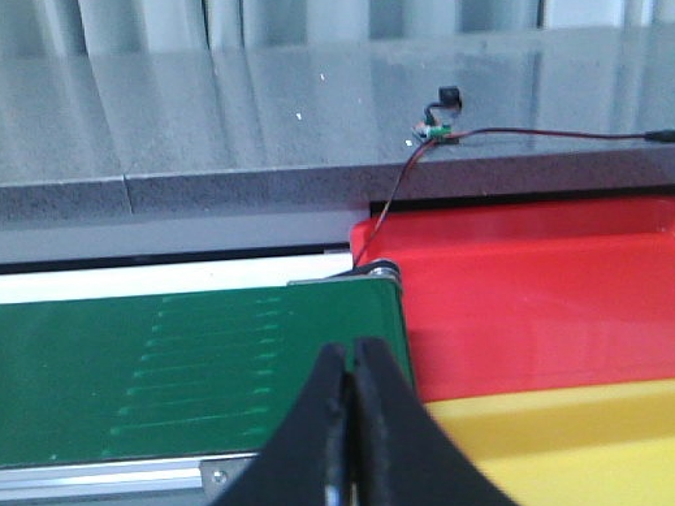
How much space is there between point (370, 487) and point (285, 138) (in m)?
0.585

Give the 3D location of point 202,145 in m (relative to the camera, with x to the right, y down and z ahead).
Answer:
(-0.135, -0.108, 0.638)

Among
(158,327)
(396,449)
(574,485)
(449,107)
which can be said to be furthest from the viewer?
(449,107)

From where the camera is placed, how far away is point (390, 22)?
1.151 m

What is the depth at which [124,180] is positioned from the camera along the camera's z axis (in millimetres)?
572

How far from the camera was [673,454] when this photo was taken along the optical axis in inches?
15.18

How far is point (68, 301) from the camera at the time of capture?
0.449m

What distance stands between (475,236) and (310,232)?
159 mm

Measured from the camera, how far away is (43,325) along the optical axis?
0.425m

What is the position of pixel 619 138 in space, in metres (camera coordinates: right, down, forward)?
(0.255, -0.103, 0.573)

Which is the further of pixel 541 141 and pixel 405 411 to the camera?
pixel 541 141

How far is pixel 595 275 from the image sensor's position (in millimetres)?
558

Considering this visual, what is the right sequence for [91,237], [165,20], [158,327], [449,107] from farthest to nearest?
[165,20]
[449,107]
[91,237]
[158,327]

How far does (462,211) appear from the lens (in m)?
0.606

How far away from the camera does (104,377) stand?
1.234ft

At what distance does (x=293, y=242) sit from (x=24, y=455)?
0.338m

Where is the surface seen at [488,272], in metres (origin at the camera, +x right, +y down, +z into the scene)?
(0.135, 0.017, 0.574)

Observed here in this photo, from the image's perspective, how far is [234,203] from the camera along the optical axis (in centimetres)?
58.7

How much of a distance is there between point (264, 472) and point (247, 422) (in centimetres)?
27.2

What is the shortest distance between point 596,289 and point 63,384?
41.1cm

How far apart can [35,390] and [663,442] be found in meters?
0.368

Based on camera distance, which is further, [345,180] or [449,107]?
[449,107]
